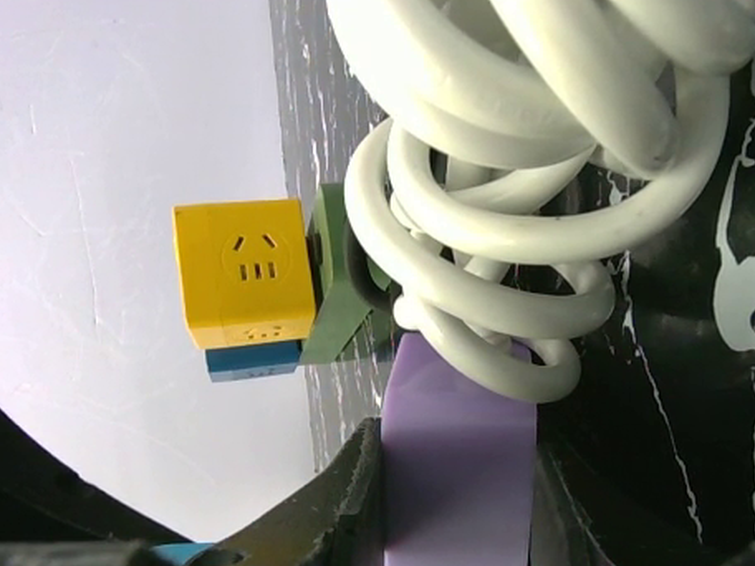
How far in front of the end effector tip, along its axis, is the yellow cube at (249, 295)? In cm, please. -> The yellow cube at (249, 295): 13.3 centimetres.
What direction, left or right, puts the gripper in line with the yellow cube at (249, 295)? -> Left for the yellow cube at (249, 295).
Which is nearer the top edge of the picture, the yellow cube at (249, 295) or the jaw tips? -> The yellow cube at (249, 295) is nearer the top of the picture than the jaw tips.
